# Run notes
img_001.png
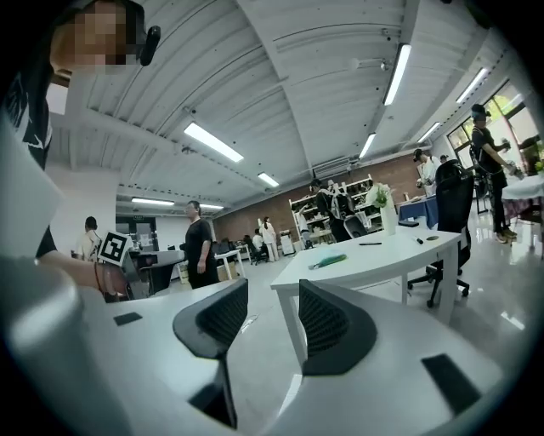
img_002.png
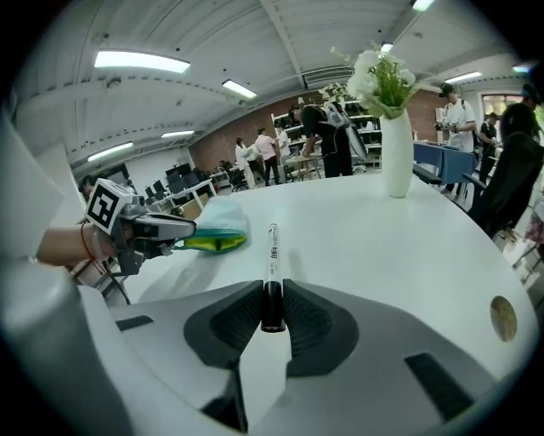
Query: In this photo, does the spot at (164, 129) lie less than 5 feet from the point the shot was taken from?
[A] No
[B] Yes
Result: A
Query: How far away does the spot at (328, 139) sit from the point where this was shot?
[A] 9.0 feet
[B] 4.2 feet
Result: B
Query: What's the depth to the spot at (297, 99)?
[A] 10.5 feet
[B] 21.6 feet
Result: A
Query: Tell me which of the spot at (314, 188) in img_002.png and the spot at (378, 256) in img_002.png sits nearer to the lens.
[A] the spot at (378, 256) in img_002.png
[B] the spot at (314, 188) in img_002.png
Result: A
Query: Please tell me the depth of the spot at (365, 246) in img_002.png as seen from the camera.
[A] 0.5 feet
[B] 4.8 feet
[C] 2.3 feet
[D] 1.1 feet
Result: A
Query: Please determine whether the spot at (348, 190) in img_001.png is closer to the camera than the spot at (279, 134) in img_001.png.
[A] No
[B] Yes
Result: A
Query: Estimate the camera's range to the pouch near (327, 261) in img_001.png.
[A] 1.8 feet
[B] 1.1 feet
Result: A
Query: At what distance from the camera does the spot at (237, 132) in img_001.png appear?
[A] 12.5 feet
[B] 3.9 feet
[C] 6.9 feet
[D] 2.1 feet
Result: C
